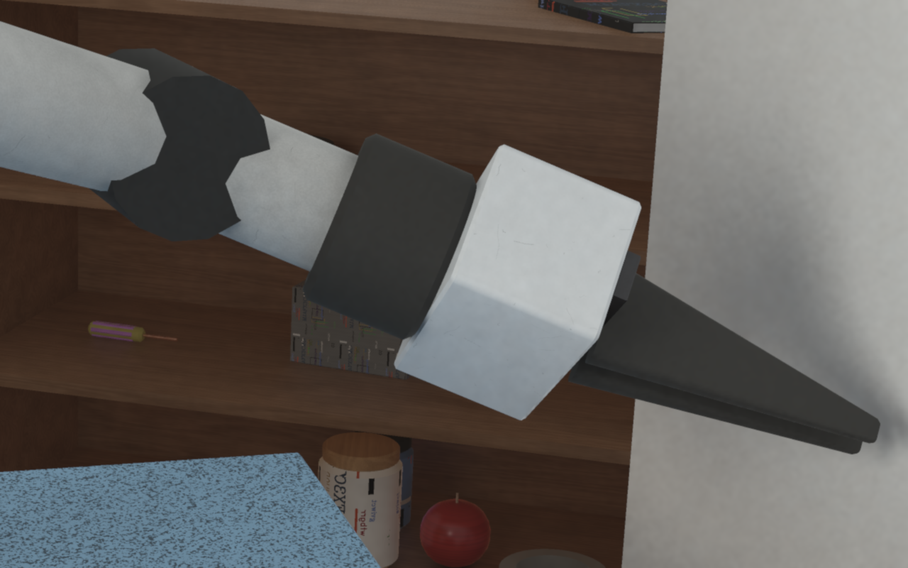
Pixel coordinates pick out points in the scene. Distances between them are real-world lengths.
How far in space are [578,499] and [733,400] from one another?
1.354m

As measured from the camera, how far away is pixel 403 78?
6.519 feet

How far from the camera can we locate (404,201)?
69.0 cm

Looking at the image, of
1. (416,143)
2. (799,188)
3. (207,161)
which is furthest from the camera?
(416,143)

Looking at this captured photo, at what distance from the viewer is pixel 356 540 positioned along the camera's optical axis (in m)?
0.830

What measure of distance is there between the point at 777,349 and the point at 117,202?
12.75 inches

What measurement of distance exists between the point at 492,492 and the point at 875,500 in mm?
1316

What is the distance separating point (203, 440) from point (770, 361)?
4.852ft

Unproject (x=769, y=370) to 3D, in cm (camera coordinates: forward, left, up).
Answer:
(72.5, -12.1, -3.3)

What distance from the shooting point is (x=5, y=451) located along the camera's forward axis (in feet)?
6.512

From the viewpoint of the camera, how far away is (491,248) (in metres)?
0.674

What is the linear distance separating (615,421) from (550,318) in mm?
1128

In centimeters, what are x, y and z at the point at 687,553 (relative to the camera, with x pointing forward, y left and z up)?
(94.8, -11.7, -13.5)

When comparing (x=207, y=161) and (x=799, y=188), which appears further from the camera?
(x=799, y=188)

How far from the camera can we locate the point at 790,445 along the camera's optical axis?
0.843 m

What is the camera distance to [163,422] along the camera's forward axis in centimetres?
214.6

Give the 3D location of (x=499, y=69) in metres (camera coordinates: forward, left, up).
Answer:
(1.962, -0.047, 0.223)

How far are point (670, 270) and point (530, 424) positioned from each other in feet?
2.695

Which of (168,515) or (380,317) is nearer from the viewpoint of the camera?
(380,317)

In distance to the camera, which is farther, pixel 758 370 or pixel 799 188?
pixel 799 188

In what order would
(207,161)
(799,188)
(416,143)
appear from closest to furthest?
(207,161)
(799,188)
(416,143)

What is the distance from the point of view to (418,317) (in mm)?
698

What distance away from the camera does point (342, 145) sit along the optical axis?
2019 millimetres
